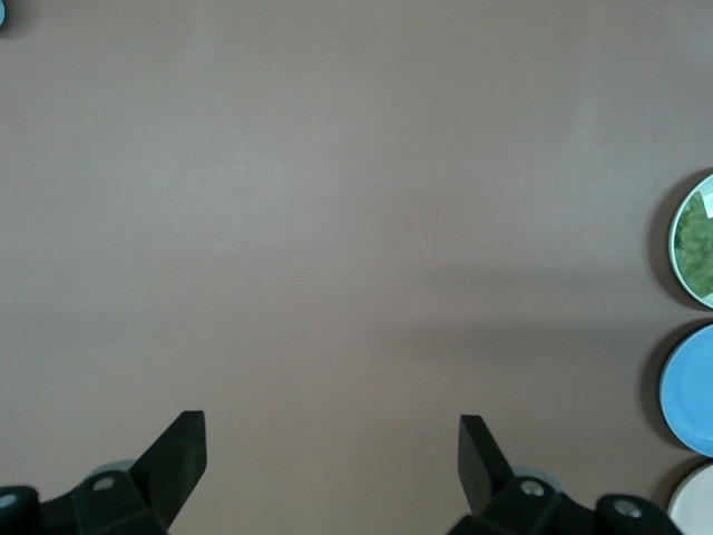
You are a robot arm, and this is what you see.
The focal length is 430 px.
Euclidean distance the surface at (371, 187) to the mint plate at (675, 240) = 409 millimeters.
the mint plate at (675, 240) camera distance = 566 millimeters.
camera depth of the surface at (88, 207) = 590 millimeters.
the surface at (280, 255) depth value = 593 millimeters.
